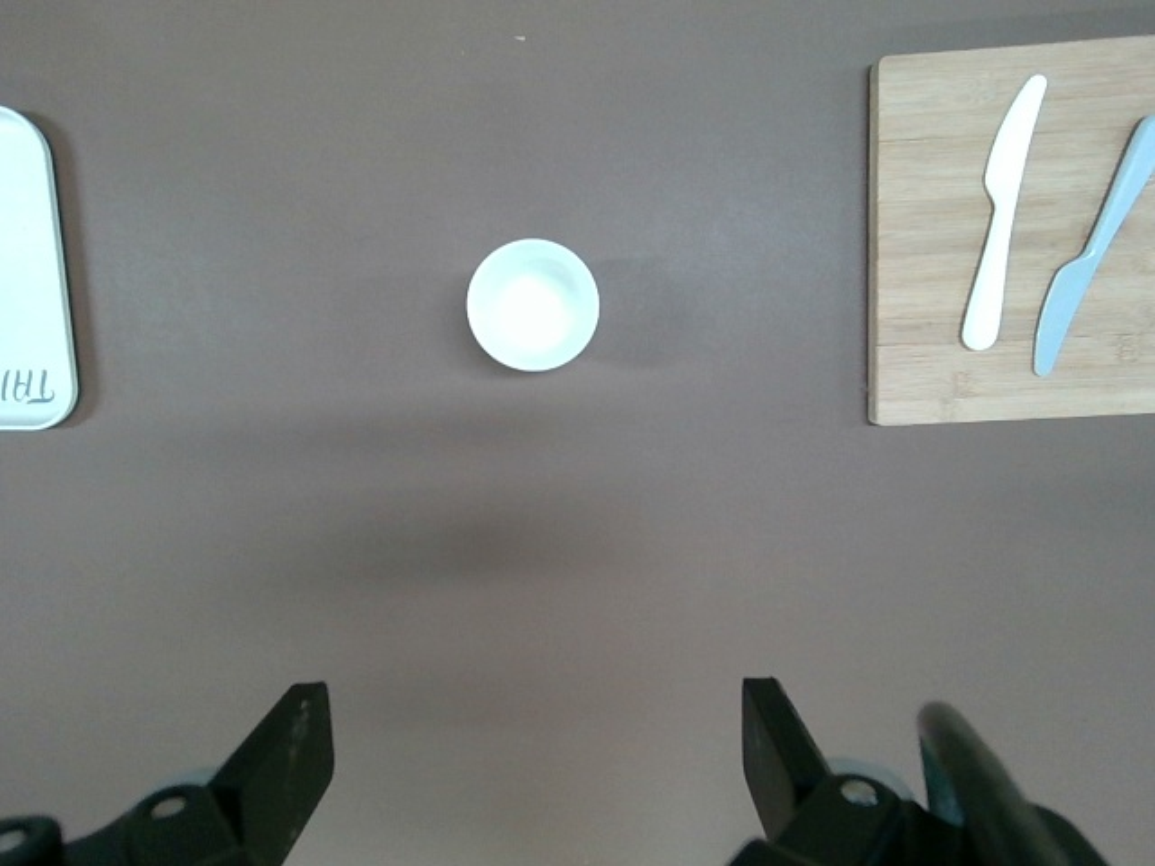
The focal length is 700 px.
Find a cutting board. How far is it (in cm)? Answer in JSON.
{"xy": [941, 107], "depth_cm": 44.4}
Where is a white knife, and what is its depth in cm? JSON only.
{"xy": [1013, 139], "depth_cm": 44.5}
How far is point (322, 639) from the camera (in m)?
0.528
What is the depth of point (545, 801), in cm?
54.5
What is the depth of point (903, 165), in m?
0.450
